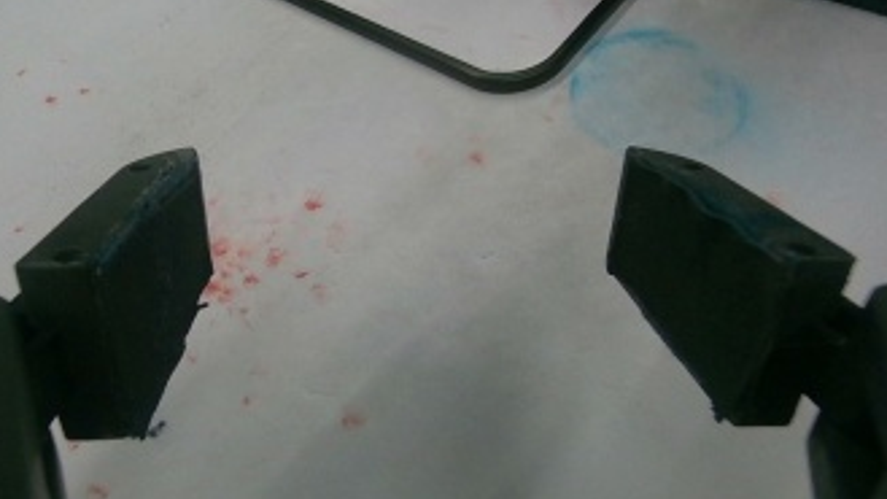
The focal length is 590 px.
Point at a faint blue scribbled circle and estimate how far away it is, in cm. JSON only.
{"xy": [659, 90], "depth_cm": 15.9}
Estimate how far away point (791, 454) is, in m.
0.11
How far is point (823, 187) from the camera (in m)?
0.14
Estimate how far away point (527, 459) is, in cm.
11.5
